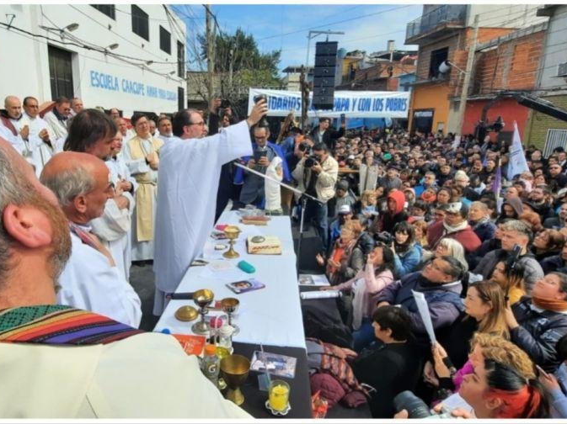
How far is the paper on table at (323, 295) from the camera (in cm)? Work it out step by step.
Edge pixels: (300, 295), (341, 293)
Actual size ~ 40.5 cm
Size in the image = sqrt((341 - 300)**2 + (295 - 293)**2) = 41 px
Focal length ~ 380 px
Depth = focal length * actual size / size in the image = 380 * 40.5 / 41 = 375.4 cm
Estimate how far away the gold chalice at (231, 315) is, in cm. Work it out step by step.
Edge pixels: (232, 297), (232, 333)
Actual size ~ 18.7 cm
Size in the image = 333 - 297 = 36 px
Depth = focal length * actual size / size in the image = 380 * 18.7 / 36 = 197.4 cm
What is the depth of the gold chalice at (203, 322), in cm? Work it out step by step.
Edge pixels: (203, 288), (202, 335)
Actual size ~ 23.7 cm
Size in the image = sqrt((203 - 202)**2 + (335 - 288)**2) = 47 px
Depth = focal length * actual size / size in the image = 380 * 23.7 / 47 = 191.6 cm
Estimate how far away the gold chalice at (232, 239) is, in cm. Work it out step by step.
Edge pixels: (232, 225), (231, 258)
Actual size ~ 26.6 cm
Size in the image = sqrt((232 - 231)**2 + (258 - 225)**2) = 33 px
Depth = focal length * actual size / size in the image = 380 * 26.6 / 33 = 306.3 cm
